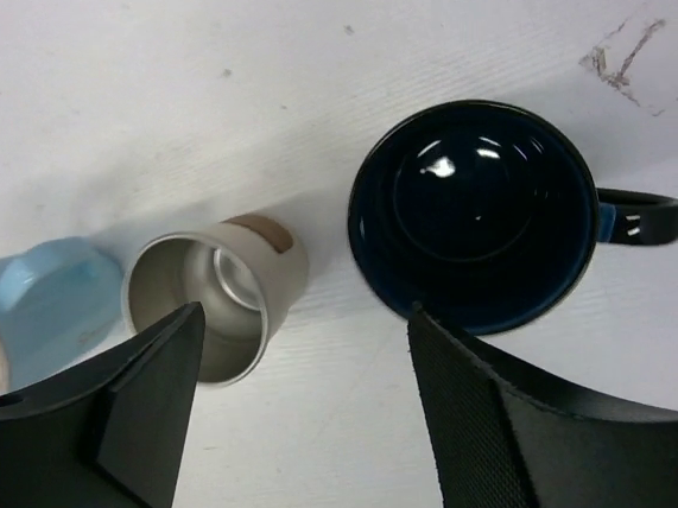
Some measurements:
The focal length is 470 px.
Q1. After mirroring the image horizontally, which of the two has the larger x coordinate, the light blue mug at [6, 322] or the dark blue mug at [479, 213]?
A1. The light blue mug.

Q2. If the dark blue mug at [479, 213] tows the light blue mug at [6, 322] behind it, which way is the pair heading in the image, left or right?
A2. Right.

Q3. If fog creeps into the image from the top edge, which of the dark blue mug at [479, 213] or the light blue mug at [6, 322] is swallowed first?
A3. The dark blue mug.

